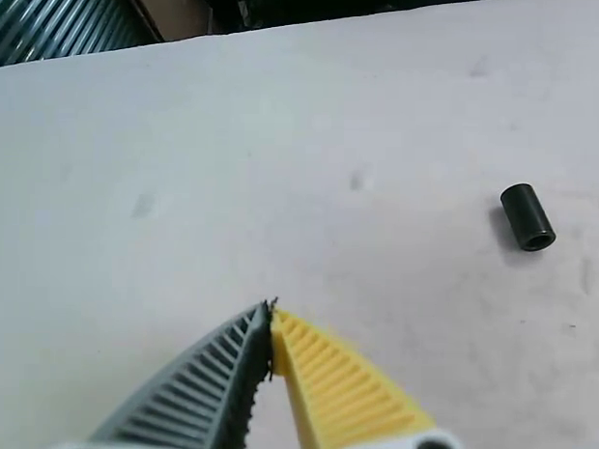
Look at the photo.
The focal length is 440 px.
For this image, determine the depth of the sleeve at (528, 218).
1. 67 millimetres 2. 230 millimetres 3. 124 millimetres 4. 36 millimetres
2
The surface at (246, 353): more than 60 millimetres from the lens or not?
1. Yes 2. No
1
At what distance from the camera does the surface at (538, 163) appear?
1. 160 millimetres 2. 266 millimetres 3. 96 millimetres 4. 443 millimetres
2
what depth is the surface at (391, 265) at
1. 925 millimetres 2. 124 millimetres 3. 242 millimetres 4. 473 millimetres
3
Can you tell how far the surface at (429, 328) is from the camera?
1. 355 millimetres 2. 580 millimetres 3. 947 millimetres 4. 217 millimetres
4
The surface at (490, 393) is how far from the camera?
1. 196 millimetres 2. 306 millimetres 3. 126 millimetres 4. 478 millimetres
1
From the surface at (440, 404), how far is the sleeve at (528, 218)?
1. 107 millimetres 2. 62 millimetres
1
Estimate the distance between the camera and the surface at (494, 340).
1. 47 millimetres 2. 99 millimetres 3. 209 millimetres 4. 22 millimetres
3
